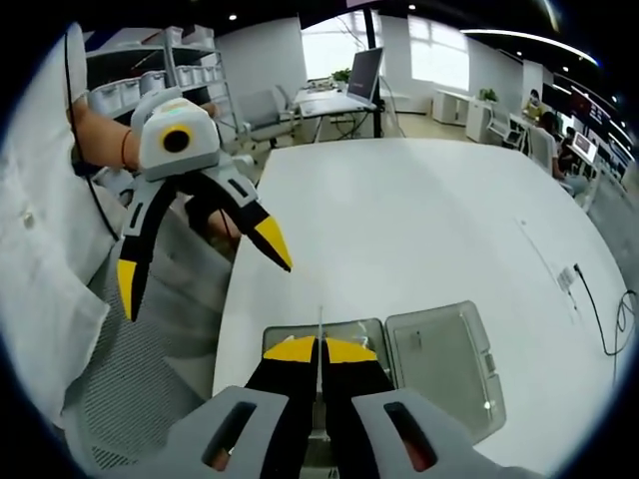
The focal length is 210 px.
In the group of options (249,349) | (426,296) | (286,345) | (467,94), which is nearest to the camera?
(286,345)

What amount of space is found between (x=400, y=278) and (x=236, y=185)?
233mm

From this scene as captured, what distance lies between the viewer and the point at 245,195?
0.602ft

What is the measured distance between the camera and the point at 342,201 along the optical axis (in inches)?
16.08

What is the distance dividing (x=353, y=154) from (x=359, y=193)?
0.704ft

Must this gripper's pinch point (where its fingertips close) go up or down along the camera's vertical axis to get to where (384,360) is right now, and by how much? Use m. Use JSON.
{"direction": "down", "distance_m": 0.048}

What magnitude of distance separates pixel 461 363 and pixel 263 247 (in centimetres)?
23.3

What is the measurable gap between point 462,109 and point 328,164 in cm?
477.1

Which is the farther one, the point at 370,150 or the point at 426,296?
the point at 370,150

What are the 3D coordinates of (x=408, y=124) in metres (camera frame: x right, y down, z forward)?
(1.687, -2.283, 3.301)

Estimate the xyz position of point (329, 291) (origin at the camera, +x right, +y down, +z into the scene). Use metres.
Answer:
(0.013, 0.063, 0.271)

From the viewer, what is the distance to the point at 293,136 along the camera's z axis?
265.5cm

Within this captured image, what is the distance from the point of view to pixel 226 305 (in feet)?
0.879

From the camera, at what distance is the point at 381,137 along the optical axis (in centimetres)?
85.4

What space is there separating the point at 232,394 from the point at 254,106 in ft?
9.668

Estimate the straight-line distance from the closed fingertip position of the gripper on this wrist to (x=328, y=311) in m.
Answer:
0.128

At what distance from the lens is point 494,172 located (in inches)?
18.36

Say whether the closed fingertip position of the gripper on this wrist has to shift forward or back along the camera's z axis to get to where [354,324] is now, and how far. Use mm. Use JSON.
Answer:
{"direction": "forward", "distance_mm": 67}

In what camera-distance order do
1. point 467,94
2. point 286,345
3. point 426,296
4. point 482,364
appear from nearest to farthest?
point 286,345
point 482,364
point 426,296
point 467,94

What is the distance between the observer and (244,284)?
0.293m

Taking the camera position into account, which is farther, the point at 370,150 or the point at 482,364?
the point at 370,150

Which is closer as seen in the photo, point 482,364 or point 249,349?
point 482,364

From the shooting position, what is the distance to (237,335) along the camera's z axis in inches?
9.32

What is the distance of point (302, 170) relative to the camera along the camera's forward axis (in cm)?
52.9

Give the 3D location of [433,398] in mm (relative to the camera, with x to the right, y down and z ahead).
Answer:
(108, 148, 139)

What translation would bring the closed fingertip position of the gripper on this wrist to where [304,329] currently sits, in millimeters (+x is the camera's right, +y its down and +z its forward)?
(-20, 23, 70)

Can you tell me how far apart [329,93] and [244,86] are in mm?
1917
